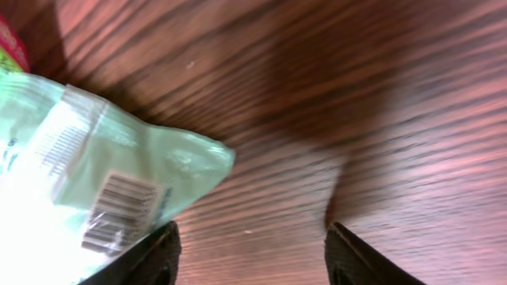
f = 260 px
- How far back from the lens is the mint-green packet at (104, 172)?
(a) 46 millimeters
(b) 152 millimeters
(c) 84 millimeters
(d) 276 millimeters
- c
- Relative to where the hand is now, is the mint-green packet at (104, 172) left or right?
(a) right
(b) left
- b
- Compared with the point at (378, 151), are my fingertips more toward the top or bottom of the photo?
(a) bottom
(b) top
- a
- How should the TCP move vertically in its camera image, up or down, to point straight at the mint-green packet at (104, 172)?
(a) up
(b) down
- a
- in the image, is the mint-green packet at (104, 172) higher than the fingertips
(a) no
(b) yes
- b
